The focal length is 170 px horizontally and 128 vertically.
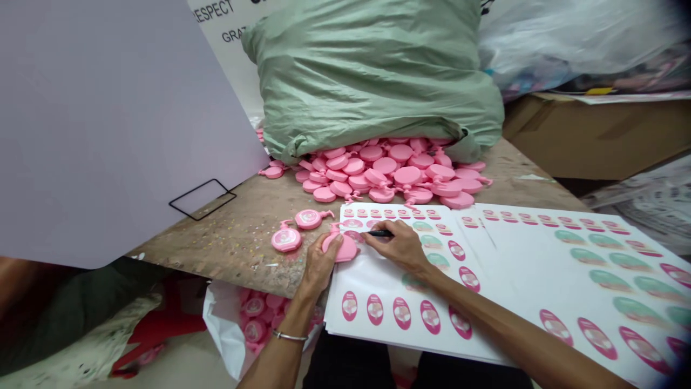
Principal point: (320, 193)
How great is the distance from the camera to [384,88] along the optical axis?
0.455 meters

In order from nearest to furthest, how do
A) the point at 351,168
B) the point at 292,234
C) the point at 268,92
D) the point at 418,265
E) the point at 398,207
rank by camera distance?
1. the point at 418,265
2. the point at 292,234
3. the point at 398,207
4. the point at 351,168
5. the point at 268,92

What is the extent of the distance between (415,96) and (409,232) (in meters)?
0.472

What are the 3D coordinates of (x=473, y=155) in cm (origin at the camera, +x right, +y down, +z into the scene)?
(43.2, -14.2, 47.6)

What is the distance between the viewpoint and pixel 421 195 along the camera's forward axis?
17.32 inches

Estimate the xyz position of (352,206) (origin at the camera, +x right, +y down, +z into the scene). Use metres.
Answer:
(0.085, 0.047, 0.453)

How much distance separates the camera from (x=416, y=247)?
281 millimetres

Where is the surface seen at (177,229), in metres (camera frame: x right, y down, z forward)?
(-0.410, 0.138, 0.480)

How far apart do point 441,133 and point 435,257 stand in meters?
0.390

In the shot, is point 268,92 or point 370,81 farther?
point 268,92

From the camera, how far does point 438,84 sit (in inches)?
17.04

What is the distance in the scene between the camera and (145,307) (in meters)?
0.608

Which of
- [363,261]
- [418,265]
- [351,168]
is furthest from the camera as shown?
[351,168]

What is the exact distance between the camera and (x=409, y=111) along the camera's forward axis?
45.9 centimetres

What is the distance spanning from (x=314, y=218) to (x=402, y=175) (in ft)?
0.926

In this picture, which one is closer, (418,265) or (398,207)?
(418,265)

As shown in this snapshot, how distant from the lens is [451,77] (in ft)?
1.408

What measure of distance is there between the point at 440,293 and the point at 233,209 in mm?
542

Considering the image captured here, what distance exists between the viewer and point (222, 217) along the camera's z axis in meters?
0.496

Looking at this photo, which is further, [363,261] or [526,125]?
[526,125]

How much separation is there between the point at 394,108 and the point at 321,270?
555 mm

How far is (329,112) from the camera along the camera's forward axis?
19.05 inches

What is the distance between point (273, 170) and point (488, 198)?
655mm
